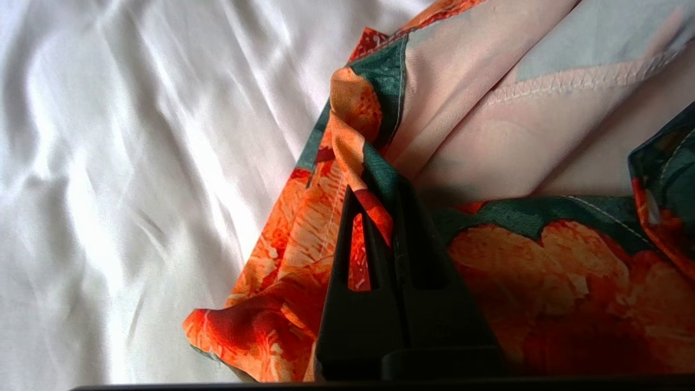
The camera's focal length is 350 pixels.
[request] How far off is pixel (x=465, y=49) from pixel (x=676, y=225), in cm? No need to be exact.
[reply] 11 cm.
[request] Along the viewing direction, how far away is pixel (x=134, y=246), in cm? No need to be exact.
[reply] 17 cm.
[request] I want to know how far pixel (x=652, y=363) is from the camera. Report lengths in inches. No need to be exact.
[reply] 5 in.
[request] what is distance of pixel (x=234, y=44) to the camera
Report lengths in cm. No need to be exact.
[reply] 20 cm.
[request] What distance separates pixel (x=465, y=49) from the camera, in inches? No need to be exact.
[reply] 6 in.
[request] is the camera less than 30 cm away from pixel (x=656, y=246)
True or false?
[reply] True.
